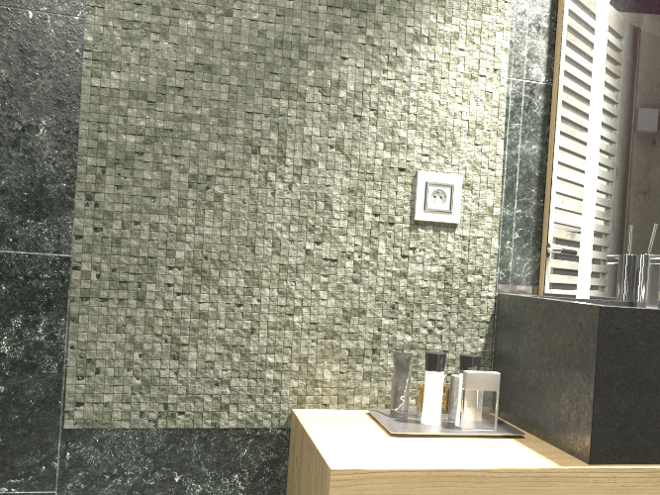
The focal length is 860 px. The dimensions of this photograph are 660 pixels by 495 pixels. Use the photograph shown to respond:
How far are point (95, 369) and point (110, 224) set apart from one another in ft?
1.13

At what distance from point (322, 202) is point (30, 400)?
32.1 inches

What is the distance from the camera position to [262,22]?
7.23ft

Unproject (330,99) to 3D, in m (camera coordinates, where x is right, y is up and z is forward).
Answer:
(0.00, 0.37, 2.23)

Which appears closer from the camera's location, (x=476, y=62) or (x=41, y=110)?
(x=41, y=110)

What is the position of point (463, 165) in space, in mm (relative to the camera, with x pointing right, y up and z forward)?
(353, 217, 2274)

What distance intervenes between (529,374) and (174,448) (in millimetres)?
876

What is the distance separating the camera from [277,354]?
86.6 inches

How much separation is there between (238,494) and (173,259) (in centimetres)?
60

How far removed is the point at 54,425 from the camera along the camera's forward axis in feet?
6.98

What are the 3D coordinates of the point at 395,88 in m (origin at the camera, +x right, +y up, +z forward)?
(0.17, 0.41, 2.25)

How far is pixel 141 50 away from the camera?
2.16 m

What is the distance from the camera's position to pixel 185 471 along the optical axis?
2.17m

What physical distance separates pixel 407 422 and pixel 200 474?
1.72 ft

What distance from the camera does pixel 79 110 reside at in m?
2.14

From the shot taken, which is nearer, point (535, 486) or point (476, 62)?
point (535, 486)

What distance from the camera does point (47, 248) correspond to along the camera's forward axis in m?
2.13

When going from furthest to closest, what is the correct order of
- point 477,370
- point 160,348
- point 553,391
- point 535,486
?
point 160,348
point 477,370
point 553,391
point 535,486

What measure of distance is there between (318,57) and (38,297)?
2.86 feet

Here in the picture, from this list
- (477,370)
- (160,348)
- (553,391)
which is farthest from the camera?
(160,348)

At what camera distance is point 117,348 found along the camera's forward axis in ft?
7.04

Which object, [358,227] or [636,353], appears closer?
[636,353]

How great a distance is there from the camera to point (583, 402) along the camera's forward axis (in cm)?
172
